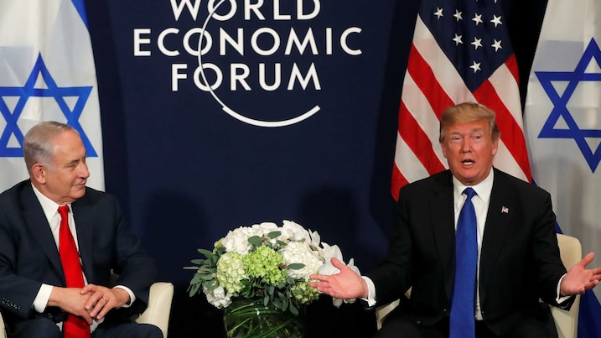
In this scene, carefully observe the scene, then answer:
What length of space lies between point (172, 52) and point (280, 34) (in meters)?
0.60

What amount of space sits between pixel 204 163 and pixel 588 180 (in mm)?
2062

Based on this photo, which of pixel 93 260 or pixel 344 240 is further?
pixel 344 240

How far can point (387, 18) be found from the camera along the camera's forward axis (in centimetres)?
992

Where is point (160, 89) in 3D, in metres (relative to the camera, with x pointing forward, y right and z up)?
(9.72, -0.75, 0.43)

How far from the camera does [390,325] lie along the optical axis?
740 centimetres

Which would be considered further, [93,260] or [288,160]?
[288,160]

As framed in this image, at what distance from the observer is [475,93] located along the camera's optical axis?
9.39 meters

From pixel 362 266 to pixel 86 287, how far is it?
3.24m

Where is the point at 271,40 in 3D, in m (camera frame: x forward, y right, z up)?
(9.82, -0.16, 0.69)

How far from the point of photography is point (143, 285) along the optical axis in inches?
294

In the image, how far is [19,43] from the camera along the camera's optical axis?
888cm

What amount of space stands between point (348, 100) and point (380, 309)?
2257 mm

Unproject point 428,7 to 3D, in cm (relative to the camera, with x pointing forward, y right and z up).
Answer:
(936, 66, 83)

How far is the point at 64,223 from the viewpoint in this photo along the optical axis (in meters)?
7.42

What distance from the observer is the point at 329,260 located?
24.1 feet

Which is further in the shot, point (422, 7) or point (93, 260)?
point (422, 7)

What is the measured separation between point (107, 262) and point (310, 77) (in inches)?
98.1

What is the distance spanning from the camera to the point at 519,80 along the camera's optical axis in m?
10.1

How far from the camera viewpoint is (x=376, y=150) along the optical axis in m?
9.93

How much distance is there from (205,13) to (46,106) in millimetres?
1215
